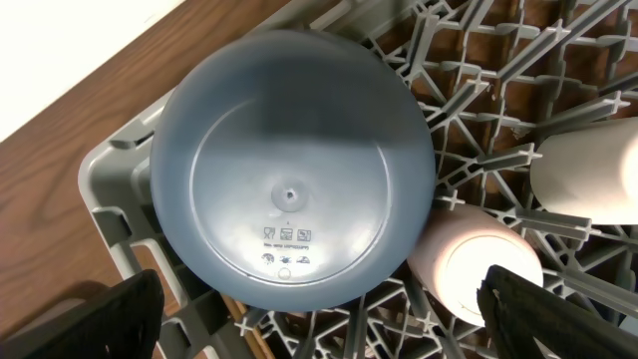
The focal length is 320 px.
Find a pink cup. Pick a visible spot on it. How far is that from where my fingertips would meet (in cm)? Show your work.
Where the fingertips would meet: pixel (315, 296), depth ≈ 9.5 cm
Pink cup: pixel (478, 263), depth ≈ 17.7 cm
Ahead = object depth - fingertip depth = 17.7 - 9.5 = 8.2 cm
Right of the fingertips ≈ 9.0 cm
Down from the fingertips ≈ 1.2 cm
Distance = √(ahead² + right² + down²) = √(8.2² + 9.0² + 1.2²) = 12.2 cm
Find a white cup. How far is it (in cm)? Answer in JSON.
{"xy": [588, 174], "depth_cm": 19.2}
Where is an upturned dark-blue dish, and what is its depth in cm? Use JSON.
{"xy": [290, 170], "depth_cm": 18.8}
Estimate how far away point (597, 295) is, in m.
0.212
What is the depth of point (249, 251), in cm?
20.0
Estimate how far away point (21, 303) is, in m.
0.360
